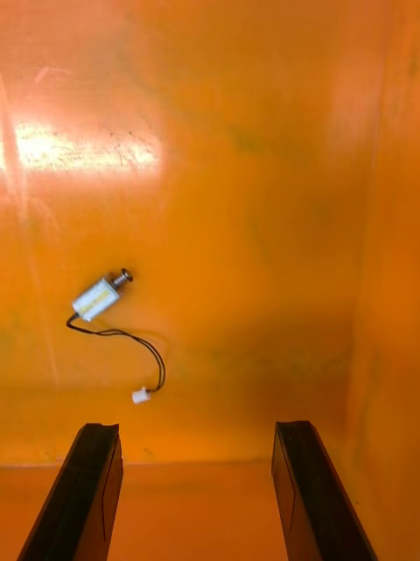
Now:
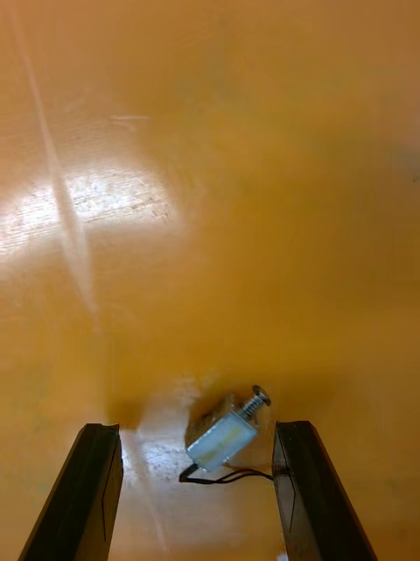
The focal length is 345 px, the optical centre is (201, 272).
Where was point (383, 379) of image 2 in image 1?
[211, 279]
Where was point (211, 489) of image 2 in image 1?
[93, 341]
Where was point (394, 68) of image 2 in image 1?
[234, 70]
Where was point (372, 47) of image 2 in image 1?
[221, 53]
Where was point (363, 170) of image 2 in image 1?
[209, 134]
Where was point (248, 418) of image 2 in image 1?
[116, 288]
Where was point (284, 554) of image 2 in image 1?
[138, 392]
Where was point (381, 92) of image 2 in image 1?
[224, 84]
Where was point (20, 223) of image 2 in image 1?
out of view
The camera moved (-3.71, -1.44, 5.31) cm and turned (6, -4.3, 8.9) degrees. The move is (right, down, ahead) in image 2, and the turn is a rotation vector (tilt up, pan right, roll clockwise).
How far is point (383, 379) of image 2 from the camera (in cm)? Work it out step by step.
Match in image 1: (211, 279)
Lens distortion: small
Corrected for the turn = (211, 279) rotated by (-6, 4.3, -8.9) degrees = (241, 312)
Parallax in x = 241 - 383 = -142 px
Pixels from centre = 241 - 201 = 40 px
Depth = (focal length * move right - pixels from centre * move ahead) / parallax = (345 * (-3.71) - 40 * 5.31) / (-142) = (-1279.95 - 212.4) / (-142) = -1492.35 / (-142) = 10.5 cm
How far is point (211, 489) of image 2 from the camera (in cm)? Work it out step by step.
Match in image 1: (93, 341)
Lens distortion: small
Corrected for the turn = (93, 341) rotated by (-6, 4.3, -8.9) degrees = (133, 392)
Parallax in y = 392 - 489 = -97 px
Pixels from centre = 392 - 272 = 120 px
Depth = (focal length * move down - pixels from centre * move ahead) / parallax = (345 * (-1.44) - 120 * 5.31) / (-97) = (-496.8 - 637.2) / (-97) = -1134 / (-97) = 11.7 cm
